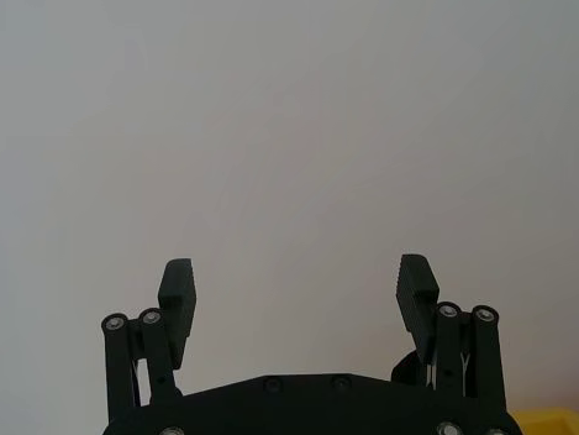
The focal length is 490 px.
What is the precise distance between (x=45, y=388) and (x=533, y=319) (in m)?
0.40

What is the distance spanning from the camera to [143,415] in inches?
4.12

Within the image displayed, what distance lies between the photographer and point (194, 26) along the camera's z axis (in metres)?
0.31

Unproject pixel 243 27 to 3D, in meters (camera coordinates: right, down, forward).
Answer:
(-0.030, -0.123, 0.313)

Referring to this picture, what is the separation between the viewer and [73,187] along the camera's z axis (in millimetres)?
352

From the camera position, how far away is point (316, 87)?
32.3 centimetres

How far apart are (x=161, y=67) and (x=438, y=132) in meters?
0.19

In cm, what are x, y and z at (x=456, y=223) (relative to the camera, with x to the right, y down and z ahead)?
(11.9, 0.4, 34.8)

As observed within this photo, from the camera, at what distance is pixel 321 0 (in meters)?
0.31

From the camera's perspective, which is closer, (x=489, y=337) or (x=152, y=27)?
(x=489, y=337)

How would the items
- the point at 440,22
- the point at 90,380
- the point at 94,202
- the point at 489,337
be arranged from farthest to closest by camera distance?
the point at 90,380
the point at 94,202
the point at 440,22
the point at 489,337

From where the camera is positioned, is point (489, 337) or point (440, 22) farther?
point (440, 22)

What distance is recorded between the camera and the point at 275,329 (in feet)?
1.24

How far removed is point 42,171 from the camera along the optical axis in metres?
0.35

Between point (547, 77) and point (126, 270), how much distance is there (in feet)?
1.07

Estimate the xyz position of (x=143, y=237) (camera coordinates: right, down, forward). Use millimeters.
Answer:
(-109, 15, 361)

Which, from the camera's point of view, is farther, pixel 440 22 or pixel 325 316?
pixel 325 316

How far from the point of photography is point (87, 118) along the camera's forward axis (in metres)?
0.34

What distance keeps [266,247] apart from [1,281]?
213 millimetres

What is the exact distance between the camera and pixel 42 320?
0.39 meters

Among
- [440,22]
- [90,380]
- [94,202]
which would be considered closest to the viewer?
[440,22]

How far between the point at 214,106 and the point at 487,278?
0.762 feet

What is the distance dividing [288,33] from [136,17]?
0.10m
